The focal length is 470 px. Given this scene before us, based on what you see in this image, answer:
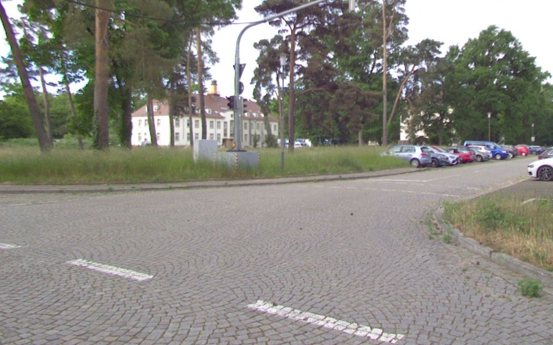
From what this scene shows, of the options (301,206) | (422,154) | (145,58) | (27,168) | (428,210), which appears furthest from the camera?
(422,154)

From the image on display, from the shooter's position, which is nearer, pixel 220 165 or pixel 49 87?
pixel 220 165

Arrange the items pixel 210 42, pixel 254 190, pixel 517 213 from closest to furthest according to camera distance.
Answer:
pixel 517 213, pixel 254 190, pixel 210 42

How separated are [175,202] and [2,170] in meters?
8.93

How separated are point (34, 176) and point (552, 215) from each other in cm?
1705

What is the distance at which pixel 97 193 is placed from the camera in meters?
16.5

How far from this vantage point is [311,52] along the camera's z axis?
33.6 meters

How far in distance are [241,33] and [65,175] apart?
29.1ft

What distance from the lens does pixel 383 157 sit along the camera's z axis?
91.8 feet

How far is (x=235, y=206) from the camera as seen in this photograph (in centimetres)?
1202

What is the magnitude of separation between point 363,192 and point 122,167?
9.44 metres

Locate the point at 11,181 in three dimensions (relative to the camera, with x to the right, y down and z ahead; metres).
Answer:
(-9.40, 0.25, 17.84)

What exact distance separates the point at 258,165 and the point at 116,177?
226 inches

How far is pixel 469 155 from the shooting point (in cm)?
3941

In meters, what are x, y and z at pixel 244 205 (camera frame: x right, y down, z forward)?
(-0.79, 0.80, 12.21)

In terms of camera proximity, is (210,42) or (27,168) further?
(210,42)

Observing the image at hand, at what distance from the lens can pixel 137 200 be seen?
13781 mm

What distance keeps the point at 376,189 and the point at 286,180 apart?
16.9ft

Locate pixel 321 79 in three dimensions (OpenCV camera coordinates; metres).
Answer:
(3.45, -6.92, 35.44)

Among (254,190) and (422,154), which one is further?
(422,154)

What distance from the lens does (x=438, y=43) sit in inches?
2950

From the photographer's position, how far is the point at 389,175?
23.8 meters

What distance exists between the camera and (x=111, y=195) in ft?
53.5
